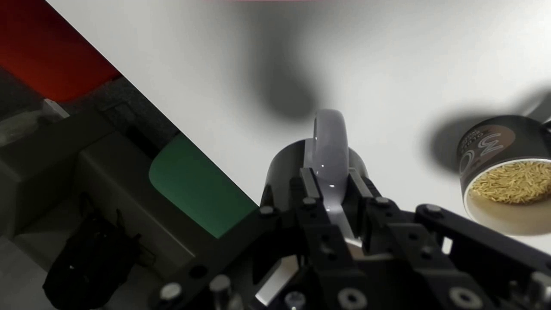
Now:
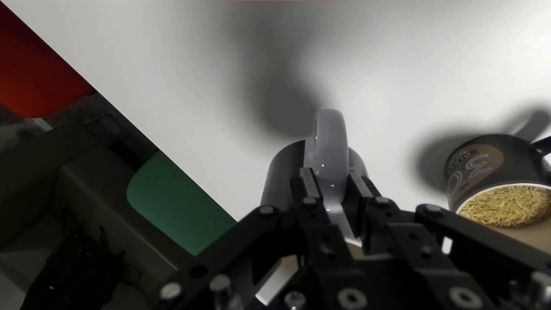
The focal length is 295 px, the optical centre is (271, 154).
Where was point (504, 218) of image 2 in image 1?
[513, 196]
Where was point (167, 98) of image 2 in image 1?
[190, 82]
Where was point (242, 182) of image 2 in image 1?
[260, 163]
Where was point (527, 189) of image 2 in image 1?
[537, 167]
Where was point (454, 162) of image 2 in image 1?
[467, 142]
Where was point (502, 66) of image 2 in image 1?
[516, 49]
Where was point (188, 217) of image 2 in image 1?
[206, 198]
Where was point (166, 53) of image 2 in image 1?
[191, 38]
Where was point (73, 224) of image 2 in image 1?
[91, 208]
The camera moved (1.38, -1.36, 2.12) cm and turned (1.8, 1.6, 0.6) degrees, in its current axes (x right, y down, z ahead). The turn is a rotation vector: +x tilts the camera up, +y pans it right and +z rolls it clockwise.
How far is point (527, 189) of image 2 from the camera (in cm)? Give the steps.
Match in image 1: (537, 167)
Lens distortion: small
With the camera's turn undone = (537, 167) rotated by (-1.8, -1.6, -0.6) degrees = (523, 173)
Disparity in y = 173 − 189 = -16 px
Pixels from centre = 173 − 154 = 19 px
Depth = (focal length × move down − pixels from centre × move ahead) ÷ disparity = (295 × (-1.36) − 19 × 2.12) ÷ (-16) = (-401.2 − 40.28) ÷ (-16) = -441.48 ÷ (-16) = 27.6 cm
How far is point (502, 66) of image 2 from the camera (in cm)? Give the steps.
Match in image 1: (516, 49)
Lens distortion: small
With the camera's turn undone = (516, 49) rotated by (-1.8, -1.6, -0.6) degrees = (499, 59)
Disparity in y = 59 − 66 = -7 px, too small to triangulate
Depth ≈ 27.2 cm
